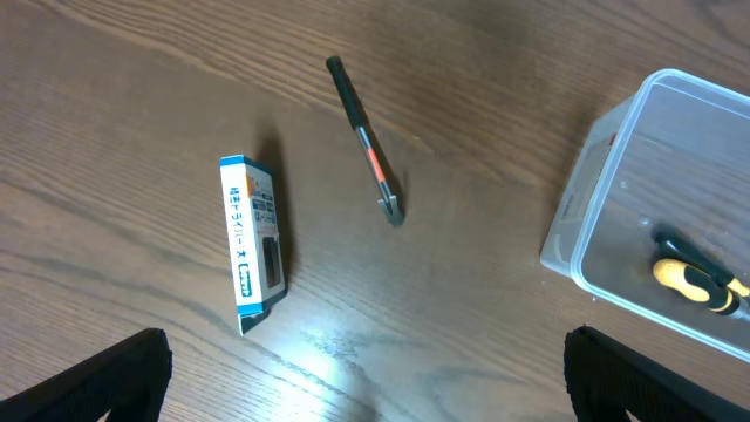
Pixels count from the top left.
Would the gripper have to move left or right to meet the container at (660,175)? right
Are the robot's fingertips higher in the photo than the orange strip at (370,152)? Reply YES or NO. NO
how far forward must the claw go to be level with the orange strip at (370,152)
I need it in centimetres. 29.5 cm
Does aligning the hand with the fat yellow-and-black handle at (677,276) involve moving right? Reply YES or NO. YES
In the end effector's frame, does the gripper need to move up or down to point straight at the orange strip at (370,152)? down
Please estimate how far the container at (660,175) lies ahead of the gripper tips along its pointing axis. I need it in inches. 11.4 in
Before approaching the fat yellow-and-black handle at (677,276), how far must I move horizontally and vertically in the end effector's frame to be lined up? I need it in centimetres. 27.8 cm right, 13.5 cm down
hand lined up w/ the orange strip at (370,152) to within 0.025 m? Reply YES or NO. NO
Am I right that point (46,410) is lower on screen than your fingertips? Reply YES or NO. YES
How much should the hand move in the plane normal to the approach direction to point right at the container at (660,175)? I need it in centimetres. 28.7 cm right, 6.3 cm down
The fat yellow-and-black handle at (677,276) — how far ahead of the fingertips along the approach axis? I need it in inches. 8.5 in
